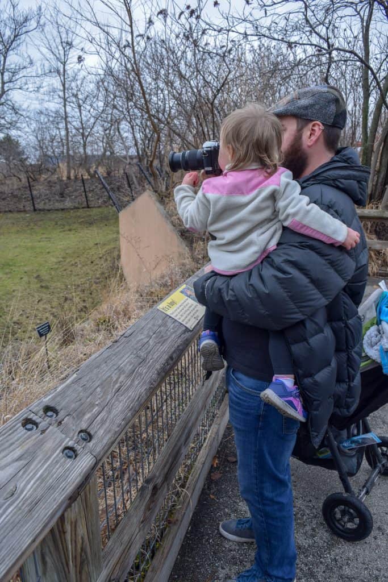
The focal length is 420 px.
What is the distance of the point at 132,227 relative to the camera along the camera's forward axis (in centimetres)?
809

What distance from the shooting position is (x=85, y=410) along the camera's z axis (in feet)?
3.61

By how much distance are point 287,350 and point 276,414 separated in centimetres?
28

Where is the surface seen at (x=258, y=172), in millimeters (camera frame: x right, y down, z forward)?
(214, -394, 1382)

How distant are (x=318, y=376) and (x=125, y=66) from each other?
710 cm

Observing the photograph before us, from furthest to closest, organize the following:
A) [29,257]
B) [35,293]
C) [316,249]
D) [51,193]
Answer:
1. [51,193]
2. [29,257]
3. [35,293]
4. [316,249]

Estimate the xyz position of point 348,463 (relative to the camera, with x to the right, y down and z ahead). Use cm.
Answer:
(75, 83, 201)

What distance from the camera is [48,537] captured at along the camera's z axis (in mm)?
969

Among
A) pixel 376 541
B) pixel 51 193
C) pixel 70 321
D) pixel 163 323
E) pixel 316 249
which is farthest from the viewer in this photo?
pixel 51 193

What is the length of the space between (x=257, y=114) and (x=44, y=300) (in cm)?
794

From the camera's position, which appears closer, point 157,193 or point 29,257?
point 157,193

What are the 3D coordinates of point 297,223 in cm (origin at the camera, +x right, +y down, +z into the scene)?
(33, -22, 133)

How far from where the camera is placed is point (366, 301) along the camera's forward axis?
2.13 metres

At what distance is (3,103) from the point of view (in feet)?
68.3

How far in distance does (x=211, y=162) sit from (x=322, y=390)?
3.19 ft

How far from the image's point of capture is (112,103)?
28.5 ft

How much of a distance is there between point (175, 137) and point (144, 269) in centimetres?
277

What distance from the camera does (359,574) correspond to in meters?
1.87

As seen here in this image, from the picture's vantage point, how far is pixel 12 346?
5730 mm

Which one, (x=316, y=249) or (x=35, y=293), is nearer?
(x=316, y=249)

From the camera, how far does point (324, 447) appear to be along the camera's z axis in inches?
77.9

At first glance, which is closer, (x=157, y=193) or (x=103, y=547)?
(x=103, y=547)

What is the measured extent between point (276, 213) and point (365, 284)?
468 millimetres
